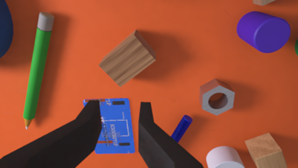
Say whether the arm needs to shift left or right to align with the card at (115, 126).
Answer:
left
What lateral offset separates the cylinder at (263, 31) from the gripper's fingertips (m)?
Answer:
right: 0.104 metres
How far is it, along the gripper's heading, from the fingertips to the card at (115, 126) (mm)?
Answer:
around 99 millimetres
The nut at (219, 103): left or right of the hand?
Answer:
right
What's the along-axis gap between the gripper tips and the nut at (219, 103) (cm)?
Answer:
around 9.3 centimetres
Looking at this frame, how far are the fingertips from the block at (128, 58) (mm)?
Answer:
around 78 millimetres
